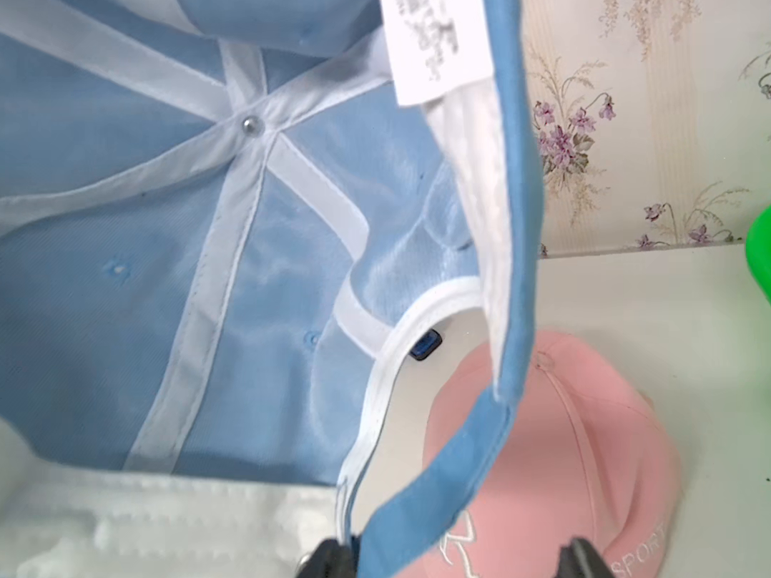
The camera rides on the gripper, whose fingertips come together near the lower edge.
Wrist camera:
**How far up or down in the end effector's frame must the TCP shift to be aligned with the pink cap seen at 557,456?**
120 millimeters down

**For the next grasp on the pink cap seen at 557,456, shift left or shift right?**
right

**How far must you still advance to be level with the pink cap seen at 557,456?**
149 millimeters

